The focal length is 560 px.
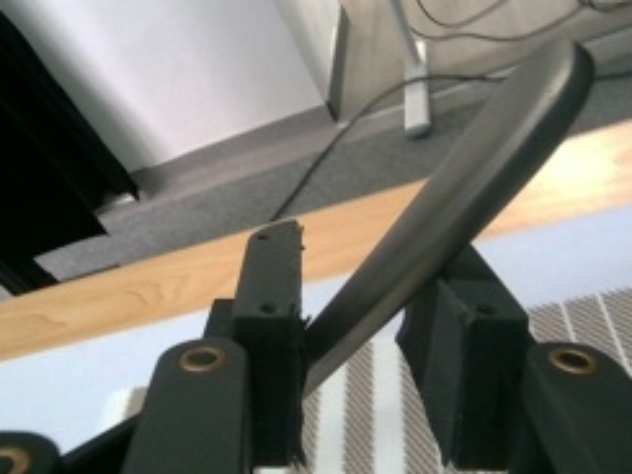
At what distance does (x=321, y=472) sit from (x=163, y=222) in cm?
168.4

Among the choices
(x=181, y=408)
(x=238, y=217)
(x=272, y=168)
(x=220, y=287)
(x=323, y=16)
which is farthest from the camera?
(x=323, y=16)

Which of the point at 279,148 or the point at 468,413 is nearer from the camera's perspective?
the point at 468,413

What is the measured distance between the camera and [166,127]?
6.123 ft

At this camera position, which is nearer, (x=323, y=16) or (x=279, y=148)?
(x=279, y=148)

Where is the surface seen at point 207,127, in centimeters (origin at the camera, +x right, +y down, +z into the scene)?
(-36.0, -36.3, 185.0)

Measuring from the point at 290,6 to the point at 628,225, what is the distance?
5.240ft

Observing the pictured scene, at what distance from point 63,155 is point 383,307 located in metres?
1.935

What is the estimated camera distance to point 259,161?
5.951ft

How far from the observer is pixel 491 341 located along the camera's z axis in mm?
77

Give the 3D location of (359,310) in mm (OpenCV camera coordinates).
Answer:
(7, 12, 90)

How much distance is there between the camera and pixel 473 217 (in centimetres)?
7.9

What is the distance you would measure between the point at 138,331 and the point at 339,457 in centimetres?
15.5

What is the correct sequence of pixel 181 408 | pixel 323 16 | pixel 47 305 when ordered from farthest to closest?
pixel 323 16, pixel 47 305, pixel 181 408

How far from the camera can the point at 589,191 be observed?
10.73 inches

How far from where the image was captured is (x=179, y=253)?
0.390 meters

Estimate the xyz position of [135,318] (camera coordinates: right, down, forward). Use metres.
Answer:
(-0.116, 0.052, 0.356)

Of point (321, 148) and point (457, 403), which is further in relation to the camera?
point (321, 148)

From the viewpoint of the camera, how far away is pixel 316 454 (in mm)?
208

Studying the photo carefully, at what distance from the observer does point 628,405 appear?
0.212 feet

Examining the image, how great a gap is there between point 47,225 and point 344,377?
1.418m

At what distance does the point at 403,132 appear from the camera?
1563mm

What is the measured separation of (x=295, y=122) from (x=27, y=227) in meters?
0.842
